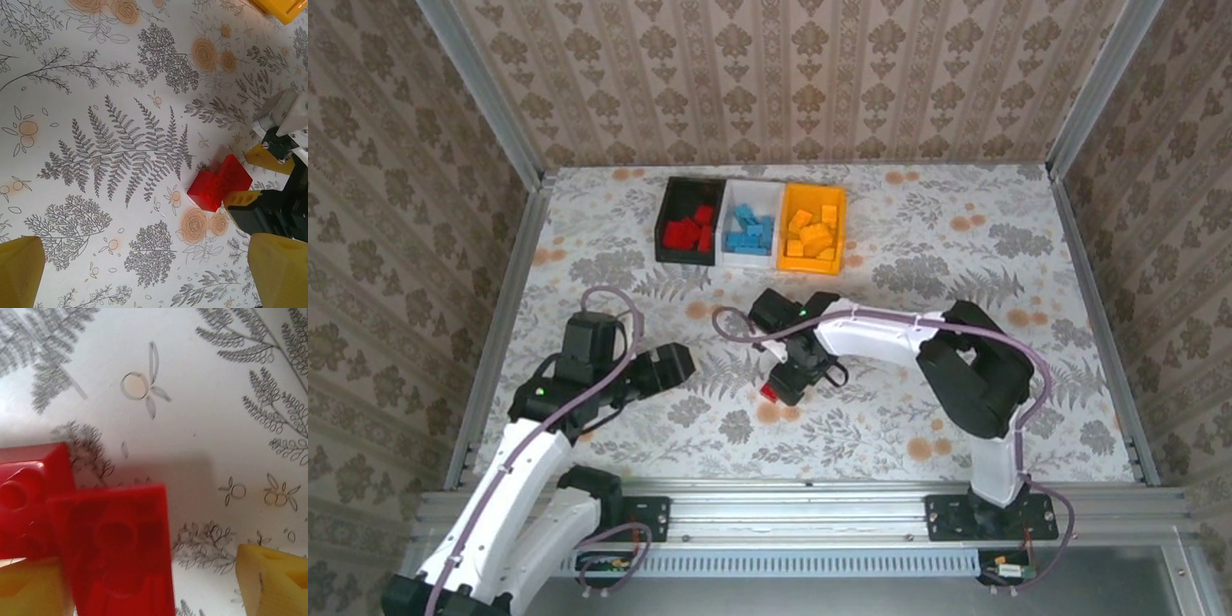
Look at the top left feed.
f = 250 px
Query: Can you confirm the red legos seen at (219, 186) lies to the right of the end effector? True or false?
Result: True.
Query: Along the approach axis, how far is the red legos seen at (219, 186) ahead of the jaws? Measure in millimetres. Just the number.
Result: 156
